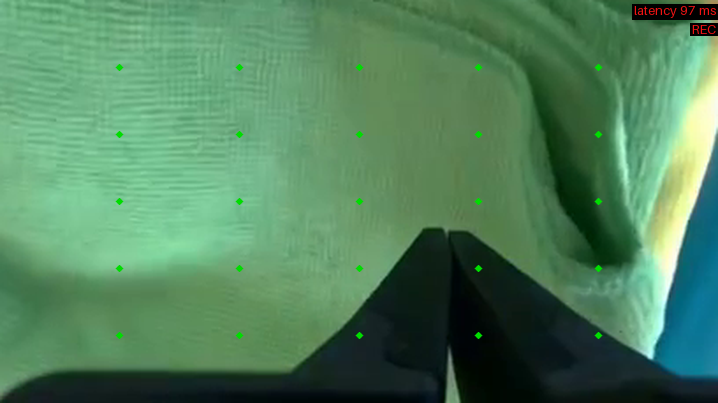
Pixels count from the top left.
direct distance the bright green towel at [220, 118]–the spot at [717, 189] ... 168 mm
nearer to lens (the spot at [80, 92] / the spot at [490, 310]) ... the spot at [490, 310]
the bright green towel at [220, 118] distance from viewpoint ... 158 mm
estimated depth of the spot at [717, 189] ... 194 mm
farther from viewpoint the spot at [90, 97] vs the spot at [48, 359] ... the spot at [48, 359]
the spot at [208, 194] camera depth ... 169 mm
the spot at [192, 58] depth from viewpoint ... 149 mm
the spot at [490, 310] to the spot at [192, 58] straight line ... 107 mm
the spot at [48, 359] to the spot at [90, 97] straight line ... 94 mm
